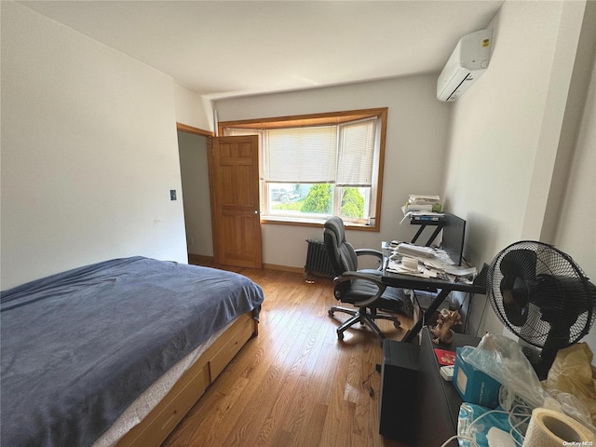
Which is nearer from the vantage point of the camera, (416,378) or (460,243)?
(416,378)

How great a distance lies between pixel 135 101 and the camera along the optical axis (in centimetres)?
232

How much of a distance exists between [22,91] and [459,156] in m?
3.42

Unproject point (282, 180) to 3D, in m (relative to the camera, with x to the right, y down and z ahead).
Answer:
(-0.23, -0.65, 3.53)

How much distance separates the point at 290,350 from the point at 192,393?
777mm

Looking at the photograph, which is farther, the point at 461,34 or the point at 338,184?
the point at 338,184

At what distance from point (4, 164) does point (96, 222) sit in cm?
66

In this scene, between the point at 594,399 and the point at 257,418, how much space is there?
1.44 metres

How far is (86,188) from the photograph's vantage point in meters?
1.96

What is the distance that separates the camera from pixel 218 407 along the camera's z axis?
1444 mm

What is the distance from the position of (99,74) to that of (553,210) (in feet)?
10.5

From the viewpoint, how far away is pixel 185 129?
3.04 meters

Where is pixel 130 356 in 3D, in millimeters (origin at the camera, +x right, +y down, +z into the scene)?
(-750, 596, 1051)

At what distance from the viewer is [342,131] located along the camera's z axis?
10.3 ft

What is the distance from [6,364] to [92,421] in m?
0.49

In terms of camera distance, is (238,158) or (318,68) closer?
(318,68)

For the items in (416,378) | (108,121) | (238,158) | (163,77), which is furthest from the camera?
(238,158)

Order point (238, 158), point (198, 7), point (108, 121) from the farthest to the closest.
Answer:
point (238, 158)
point (108, 121)
point (198, 7)

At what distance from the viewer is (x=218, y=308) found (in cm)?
154

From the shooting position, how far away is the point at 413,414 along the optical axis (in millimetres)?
1177

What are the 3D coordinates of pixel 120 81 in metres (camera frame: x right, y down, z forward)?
(-1.65, -1.32, 2.18)

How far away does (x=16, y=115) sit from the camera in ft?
5.14

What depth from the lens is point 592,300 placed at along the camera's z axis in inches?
25.6
